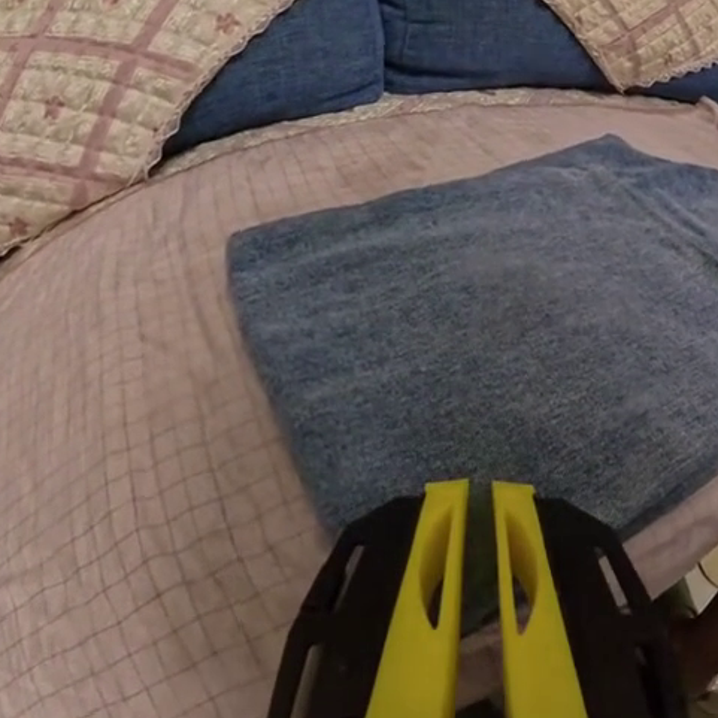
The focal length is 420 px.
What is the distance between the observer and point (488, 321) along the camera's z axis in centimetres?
32.8

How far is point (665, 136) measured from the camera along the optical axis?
2.168ft

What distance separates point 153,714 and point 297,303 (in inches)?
12.88

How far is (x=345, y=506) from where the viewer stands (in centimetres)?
24.3

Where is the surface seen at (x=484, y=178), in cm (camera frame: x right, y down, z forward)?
(13.0, -21.6, 47.0)

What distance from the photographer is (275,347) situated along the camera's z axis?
1.128ft

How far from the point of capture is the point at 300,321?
14.00 inches

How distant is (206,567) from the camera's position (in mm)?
256

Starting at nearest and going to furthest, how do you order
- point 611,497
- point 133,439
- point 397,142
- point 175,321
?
1. point 611,497
2. point 133,439
3. point 175,321
4. point 397,142

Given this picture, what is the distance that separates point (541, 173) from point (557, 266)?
0.585 feet

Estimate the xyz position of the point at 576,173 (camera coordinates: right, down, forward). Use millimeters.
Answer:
(250, -251, 474)

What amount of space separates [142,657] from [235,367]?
0.229 m

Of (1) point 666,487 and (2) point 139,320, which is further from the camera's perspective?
(2) point 139,320

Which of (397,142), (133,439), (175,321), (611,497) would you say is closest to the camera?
(611,497)

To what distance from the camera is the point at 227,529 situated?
0.893ft

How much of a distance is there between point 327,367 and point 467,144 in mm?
454

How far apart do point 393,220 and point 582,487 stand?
1.039 feet

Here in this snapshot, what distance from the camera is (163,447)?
0.321m

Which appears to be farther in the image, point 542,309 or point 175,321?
point 175,321

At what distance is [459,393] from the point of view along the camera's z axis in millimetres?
285

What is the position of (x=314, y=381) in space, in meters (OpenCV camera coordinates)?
(-0.032, 0.015, 0.311)

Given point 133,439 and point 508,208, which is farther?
point 508,208

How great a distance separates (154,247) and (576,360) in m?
0.484
